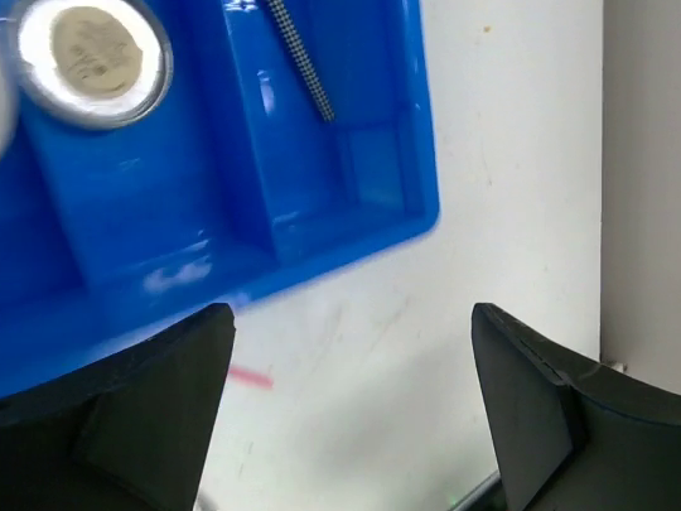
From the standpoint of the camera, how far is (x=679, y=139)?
1.563 ft

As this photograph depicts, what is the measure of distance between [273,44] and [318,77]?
0.114ft

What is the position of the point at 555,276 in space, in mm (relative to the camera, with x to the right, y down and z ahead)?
(224, 22, 501)

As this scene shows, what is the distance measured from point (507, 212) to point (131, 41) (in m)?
0.330

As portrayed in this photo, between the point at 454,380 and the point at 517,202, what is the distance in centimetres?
17.2

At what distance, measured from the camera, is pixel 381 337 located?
1.256 feet

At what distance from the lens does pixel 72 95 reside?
21.3 centimetres

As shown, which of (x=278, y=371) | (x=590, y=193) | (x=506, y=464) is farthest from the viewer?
(x=590, y=193)

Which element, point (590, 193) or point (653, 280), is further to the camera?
point (653, 280)

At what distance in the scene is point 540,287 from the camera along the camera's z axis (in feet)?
1.607

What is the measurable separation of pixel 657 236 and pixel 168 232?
1.700 ft

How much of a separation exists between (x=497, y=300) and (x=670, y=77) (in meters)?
0.278

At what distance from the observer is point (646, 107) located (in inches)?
19.27

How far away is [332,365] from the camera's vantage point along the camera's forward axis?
1.184ft

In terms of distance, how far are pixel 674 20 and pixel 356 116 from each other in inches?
14.28

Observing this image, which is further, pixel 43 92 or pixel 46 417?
pixel 43 92

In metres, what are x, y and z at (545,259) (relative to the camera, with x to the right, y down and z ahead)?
(0.207, 0.004, 0.486)

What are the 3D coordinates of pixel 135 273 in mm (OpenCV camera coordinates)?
(-107, 9, 264)

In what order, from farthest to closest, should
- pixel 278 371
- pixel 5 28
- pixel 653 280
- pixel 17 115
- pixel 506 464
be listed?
pixel 653 280 → pixel 278 371 → pixel 17 115 → pixel 5 28 → pixel 506 464

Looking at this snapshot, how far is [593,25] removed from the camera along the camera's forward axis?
1.484ft

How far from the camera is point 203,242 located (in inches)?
11.19

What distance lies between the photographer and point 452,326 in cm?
42.6

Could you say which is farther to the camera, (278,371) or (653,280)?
(653,280)
